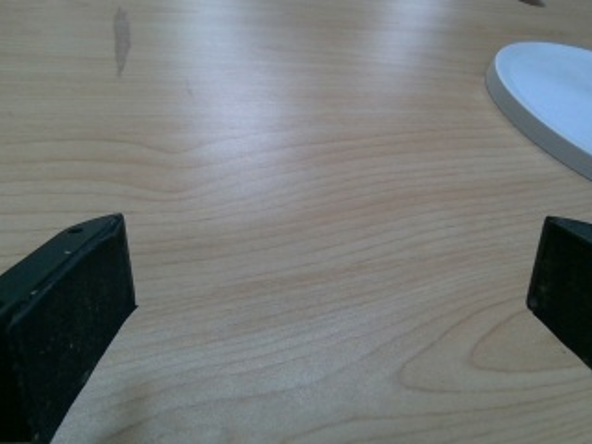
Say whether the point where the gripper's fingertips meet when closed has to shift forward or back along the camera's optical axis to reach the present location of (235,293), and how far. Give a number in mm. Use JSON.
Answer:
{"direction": "forward", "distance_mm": 25}

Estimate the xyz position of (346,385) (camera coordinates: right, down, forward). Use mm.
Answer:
(15, 50, 122)

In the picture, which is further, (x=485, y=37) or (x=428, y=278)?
(x=485, y=37)

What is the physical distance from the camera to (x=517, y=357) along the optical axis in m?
0.140

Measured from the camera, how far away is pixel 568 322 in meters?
0.082

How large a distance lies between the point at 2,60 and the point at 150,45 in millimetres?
77

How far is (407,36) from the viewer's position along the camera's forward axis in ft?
1.087

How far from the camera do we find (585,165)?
0.229 m

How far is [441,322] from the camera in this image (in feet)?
0.472

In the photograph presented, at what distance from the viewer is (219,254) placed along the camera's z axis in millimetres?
146

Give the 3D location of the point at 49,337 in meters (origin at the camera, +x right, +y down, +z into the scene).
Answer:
(-0.038, 0.018, 0.061)

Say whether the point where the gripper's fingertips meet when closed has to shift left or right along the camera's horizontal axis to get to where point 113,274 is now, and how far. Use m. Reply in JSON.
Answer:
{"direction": "left", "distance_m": 0.045}

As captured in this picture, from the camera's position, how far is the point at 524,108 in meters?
0.253

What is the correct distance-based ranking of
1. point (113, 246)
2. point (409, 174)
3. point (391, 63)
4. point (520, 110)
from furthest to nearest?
point (391, 63), point (520, 110), point (409, 174), point (113, 246)

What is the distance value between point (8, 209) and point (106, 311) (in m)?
0.093

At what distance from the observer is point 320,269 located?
0.150 meters

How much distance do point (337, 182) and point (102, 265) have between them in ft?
0.413

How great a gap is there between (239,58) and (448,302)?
0.189m

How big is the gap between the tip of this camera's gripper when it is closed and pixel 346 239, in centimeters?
5.3

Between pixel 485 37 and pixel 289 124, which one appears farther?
pixel 485 37

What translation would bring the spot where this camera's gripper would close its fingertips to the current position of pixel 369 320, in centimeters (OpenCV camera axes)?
(1.7, 3.2, 2.7)

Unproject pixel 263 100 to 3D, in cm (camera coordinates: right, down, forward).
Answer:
(-1.8, -6.7, 22.1)

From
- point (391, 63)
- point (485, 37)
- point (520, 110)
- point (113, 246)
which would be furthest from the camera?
point (485, 37)

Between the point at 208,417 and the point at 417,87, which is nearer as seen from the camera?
the point at 208,417

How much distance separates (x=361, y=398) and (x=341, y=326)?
24 mm

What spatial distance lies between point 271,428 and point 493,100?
0.851 feet

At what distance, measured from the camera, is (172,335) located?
0.122m
